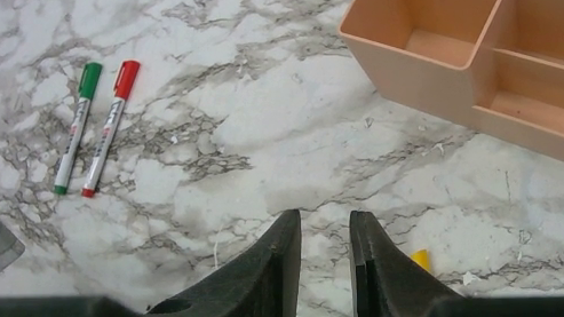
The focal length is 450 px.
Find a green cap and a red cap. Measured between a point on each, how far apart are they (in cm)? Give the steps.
Green cap: at (89, 80), depth: about 46.2 cm
Red cap: at (127, 78), depth: about 44.3 cm
Offset in the image plane: about 4.9 cm
Depth offset = 46.2 - 44.3 = 1.9 cm
Distance = sqrt(offset in the image plane^2 + depth offset^2) = sqrt(4.9^2 + 1.9^2) = 5.3 cm
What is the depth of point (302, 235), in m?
0.333
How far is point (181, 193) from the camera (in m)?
0.385
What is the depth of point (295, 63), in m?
0.384
